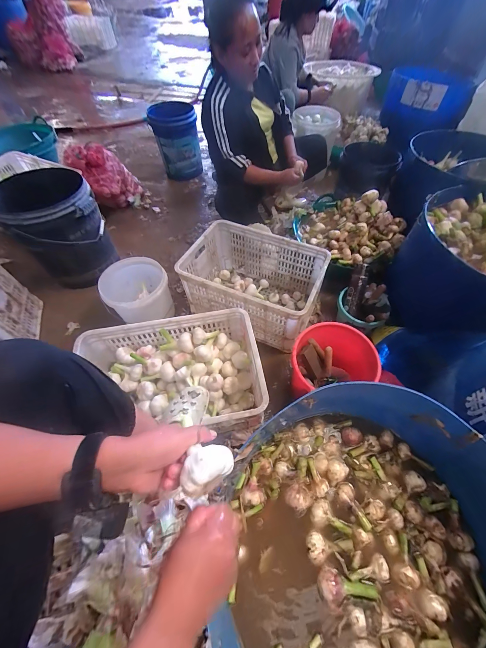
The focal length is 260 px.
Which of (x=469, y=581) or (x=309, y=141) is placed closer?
(x=469, y=581)

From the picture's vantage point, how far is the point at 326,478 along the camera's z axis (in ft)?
2.134

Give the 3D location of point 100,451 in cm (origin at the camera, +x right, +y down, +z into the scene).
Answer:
(-15.4, 14.1, 29.9)

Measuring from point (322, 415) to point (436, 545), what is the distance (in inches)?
14.58

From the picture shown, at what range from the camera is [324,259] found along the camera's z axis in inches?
41.28

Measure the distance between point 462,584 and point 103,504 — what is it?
0.770 meters

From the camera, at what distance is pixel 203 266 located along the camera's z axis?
1127 millimetres

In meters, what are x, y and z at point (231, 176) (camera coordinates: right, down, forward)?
(-0.046, -0.704, 1.259)

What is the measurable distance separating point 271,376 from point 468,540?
2.264ft

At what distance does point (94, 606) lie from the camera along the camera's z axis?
0.474 meters

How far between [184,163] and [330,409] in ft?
6.296

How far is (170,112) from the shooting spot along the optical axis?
1.750 meters

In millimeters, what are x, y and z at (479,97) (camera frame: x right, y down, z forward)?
(1299, -1234, 1335)

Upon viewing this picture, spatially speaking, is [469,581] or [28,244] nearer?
[469,581]

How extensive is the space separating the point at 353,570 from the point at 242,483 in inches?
11.75

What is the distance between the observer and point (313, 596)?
1.759 feet

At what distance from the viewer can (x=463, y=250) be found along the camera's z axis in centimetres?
81.5

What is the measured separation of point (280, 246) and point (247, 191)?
433 millimetres

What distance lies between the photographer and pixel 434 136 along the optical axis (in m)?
1.269

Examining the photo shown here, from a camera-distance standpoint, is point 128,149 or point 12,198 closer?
point 12,198

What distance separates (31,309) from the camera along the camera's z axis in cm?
124.9

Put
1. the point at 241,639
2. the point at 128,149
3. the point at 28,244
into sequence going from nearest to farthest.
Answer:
the point at 241,639 → the point at 28,244 → the point at 128,149

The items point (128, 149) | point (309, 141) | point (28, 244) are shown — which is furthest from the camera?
point (128, 149)
